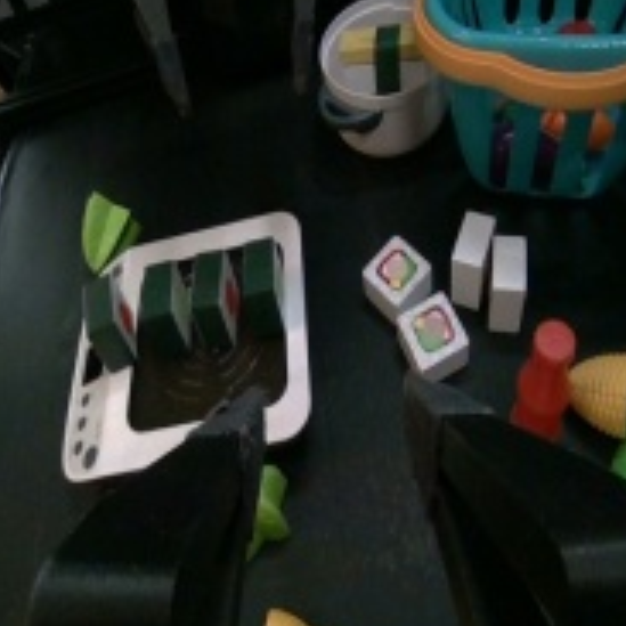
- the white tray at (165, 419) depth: 36cm
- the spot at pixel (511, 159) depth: 40cm
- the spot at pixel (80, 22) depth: 71cm
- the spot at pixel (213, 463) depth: 10cm
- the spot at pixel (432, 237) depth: 43cm
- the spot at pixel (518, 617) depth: 10cm
